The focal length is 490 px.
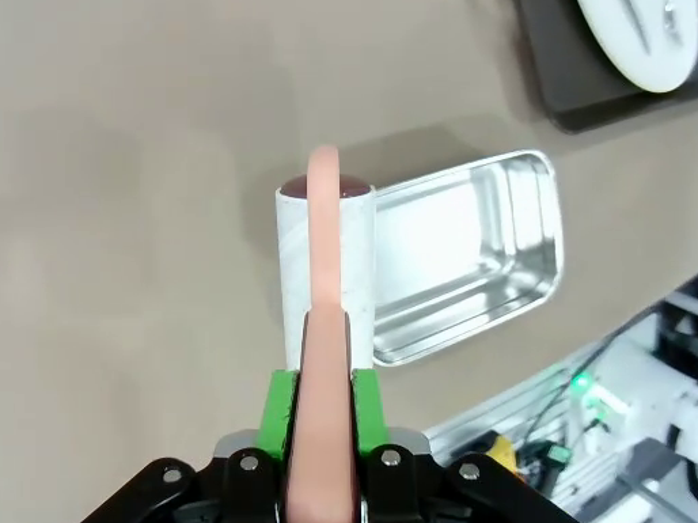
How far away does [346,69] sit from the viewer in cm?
34.4

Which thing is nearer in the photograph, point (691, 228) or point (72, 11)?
point (72, 11)

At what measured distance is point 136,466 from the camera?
35.1cm

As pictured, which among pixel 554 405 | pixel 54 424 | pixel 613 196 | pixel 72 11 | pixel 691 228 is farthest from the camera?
pixel 554 405

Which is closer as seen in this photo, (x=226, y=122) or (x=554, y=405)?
(x=226, y=122)

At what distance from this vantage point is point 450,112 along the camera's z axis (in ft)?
1.252

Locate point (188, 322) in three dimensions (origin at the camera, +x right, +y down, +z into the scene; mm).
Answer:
(-116, 44, 343)

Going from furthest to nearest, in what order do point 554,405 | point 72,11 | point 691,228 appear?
1. point 554,405
2. point 691,228
3. point 72,11

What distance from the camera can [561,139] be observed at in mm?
430

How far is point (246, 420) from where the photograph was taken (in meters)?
0.378

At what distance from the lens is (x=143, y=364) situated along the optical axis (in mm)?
337

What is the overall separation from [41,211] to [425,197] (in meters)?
0.288

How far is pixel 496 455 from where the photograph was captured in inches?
24.96

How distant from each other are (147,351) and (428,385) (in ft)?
0.806

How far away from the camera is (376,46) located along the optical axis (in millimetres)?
347

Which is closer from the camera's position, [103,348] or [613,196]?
[103,348]

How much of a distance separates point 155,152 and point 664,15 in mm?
558

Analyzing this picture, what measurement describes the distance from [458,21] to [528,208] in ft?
0.545

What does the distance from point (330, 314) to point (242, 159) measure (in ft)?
0.658

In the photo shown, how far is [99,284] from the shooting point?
12.32 inches

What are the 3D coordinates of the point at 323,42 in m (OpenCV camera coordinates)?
(-0.016, -0.158, 0.333)

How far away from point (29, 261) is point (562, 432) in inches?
31.93

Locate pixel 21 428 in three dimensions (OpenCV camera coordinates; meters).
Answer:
(-0.253, 0.130, 0.308)
